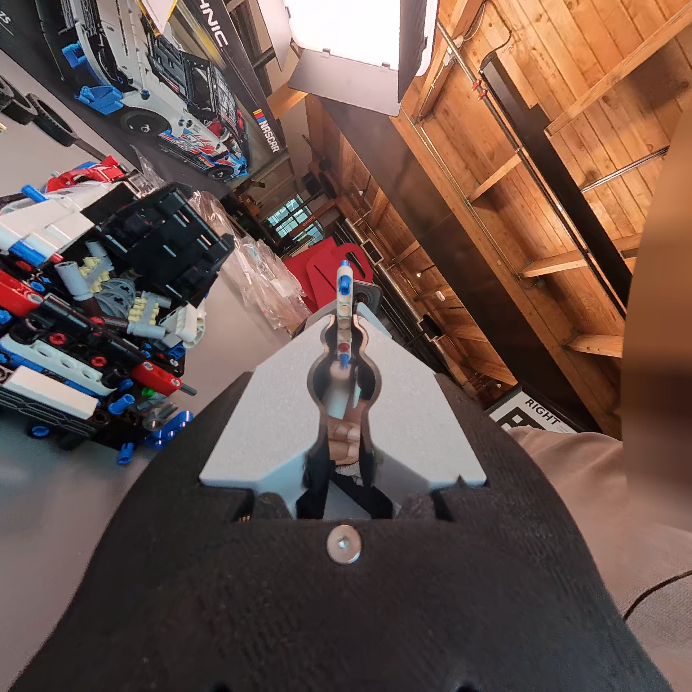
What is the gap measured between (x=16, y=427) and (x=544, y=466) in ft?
1.36

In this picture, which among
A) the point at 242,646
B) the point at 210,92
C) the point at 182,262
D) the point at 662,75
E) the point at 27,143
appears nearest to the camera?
the point at 242,646

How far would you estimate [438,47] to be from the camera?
296.4 centimetres

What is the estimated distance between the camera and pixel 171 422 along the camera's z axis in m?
0.15

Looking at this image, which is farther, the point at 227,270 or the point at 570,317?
the point at 570,317

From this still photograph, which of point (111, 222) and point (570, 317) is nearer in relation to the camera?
point (111, 222)

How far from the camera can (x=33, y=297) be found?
116 millimetres

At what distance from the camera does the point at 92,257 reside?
0.494 feet

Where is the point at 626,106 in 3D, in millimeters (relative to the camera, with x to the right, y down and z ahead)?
(2043, -1746, 2114)

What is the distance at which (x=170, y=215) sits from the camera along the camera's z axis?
0.516 ft

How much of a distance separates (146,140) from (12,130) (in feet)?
0.97

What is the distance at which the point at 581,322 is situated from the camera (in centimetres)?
393.7

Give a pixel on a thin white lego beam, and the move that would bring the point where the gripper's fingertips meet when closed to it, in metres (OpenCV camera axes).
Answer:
(344, 296), offset (-0.001, -0.009, -0.017)

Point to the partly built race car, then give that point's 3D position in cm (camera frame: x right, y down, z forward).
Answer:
(93, 299), at (-11.7, -2.2, 13.5)

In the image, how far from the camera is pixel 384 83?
514mm

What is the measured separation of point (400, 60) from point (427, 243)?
439.2cm

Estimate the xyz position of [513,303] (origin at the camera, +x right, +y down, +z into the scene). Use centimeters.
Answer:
(234.5, -59.8, 406.7)

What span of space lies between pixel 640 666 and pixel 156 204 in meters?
0.22

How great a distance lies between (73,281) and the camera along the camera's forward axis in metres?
0.13
